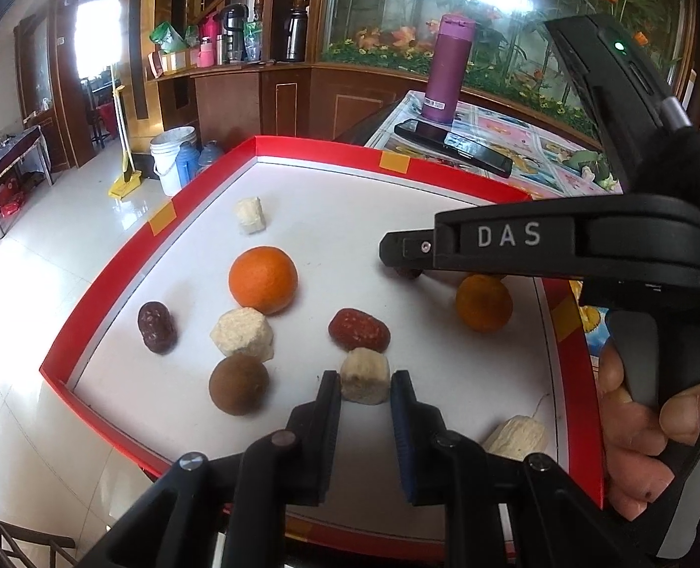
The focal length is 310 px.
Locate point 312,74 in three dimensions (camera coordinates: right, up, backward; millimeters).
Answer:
(-189, 997, -1196)

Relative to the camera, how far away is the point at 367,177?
0.842 feet

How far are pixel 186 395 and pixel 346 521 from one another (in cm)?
8.7

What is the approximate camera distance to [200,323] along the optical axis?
14.4 centimetres

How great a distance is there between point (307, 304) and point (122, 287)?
11.3 cm

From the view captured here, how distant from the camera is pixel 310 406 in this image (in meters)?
0.094

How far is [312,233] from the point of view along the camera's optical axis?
0.650ft

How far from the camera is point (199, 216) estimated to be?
8.10 inches

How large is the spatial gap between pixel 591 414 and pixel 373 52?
151.3cm

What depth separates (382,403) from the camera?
123 millimetres

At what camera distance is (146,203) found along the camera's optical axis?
1546 millimetres

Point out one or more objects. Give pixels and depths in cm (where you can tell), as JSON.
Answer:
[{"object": "red-walled tray", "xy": [95, 317]}, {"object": "reddish date", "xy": [360, 329], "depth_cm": 13.0}, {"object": "brown round fruit", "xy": [241, 384], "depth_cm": 10.6}, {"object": "pale beige cube", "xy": [365, 375], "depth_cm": 11.2}]

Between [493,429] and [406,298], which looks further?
[406,298]

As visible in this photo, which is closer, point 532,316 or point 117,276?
point 117,276

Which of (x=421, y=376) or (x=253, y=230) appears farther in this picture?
(x=253, y=230)

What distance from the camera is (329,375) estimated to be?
0.115 m

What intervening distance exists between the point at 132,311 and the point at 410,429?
0.161 metres

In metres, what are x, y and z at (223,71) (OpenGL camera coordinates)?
(-0.617, 1.026, -1.117)
